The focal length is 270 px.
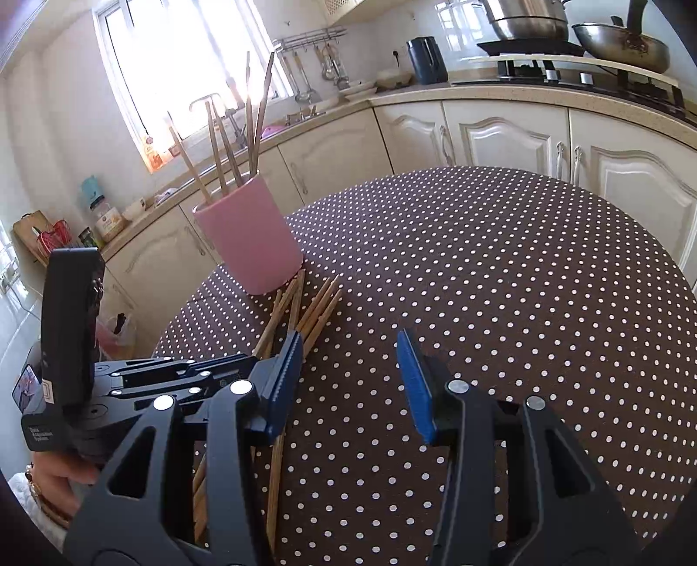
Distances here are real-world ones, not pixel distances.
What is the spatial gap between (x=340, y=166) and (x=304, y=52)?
3.052 ft

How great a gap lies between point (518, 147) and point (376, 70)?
1.36 meters

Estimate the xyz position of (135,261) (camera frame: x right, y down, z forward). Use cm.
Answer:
(-86.0, -2.4, 83.3)

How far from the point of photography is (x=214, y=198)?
10.45 inches

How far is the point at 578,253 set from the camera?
180 millimetres

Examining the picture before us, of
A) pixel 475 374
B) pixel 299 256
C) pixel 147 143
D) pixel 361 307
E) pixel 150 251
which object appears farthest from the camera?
pixel 147 143

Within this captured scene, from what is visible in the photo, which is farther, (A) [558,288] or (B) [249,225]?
(B) [249,225]

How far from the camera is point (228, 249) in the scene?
0.25m

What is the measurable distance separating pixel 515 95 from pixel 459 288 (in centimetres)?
57.8

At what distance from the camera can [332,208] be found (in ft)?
1.33

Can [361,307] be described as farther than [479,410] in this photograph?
Yes

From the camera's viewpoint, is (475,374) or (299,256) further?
(299,256)

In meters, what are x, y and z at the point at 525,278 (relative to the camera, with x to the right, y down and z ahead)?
(0.147, 0.009, 0.188)

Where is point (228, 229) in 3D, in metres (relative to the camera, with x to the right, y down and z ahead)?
(-0.115, -0.037, 0.237)

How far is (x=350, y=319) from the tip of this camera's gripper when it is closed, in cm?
9.3

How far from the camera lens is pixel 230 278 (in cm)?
34.8

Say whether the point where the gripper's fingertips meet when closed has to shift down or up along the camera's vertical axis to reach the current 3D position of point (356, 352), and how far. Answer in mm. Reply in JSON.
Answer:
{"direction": "down", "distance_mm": 27}

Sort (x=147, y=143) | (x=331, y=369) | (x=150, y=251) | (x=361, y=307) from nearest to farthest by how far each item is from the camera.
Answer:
(x=331, y=369), (x=361, y=307), (x=150, y=251), (x=147, y=143)

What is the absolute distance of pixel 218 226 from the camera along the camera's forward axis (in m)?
0.23

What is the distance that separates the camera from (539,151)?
1.608 feet

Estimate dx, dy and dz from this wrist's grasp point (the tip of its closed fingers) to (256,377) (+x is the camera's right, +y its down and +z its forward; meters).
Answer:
(-0.034, 0.002, -0.044)

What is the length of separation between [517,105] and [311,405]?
71.5cm

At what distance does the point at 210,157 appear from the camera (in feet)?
4.20

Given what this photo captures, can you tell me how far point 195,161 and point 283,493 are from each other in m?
1.60

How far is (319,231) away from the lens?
0.36 m

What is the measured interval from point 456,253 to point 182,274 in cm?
105.6

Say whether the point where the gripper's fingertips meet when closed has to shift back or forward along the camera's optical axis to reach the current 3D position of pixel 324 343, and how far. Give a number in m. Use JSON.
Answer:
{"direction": "forward", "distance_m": 0.082}
